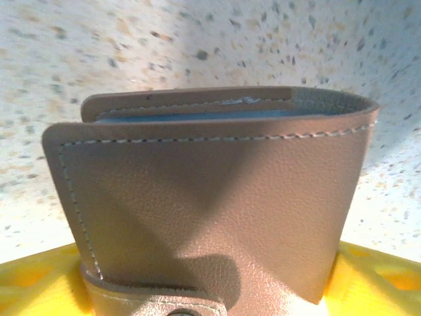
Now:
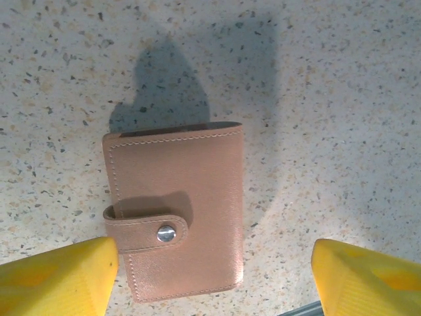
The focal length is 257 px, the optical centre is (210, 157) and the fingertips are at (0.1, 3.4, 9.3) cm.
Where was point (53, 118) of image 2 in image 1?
[65, 48]
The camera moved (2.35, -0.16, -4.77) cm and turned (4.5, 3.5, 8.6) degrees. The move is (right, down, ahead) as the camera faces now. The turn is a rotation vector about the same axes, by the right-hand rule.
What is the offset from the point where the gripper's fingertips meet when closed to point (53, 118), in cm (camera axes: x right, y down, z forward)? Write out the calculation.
Same point in image 1: (65, 48)
Lens distortion: small
Without the rotation = (65, 48) rotated by (-4.5, -3.5, -8.6) degrees = (34, 91)
Shift in y = 91 − 118 = -27 px
Pixels from centre = 91 − 157 = -66 px
Depth = (focal length × move down − pixels from centre × move ahead) ÷ shift = (257 × (-0.16) − (-66) × (-4.77)) ÷ (-27) = (-41.12 − 314.82) ÷ (-27) = -355.94 ÷ (-27) = 13.2 cm
Right of the camera = (x − centre x) × depth ÷ focal length = (53 − 210) × 13.2 ÷ 257 = -8.1 cm
Down from the camera = (y − centre y) × depth ÷ focal length = (118 − 157) × 13.2 ÷ 257 = -2.0 cm
Offset = (right, down, depth) − fingertips = (-8.1, -2.0, 13.2) − (0.1, 3.4, 9.3) = (-8.2, -5.4, 3.9) cm
Between the fingers? no
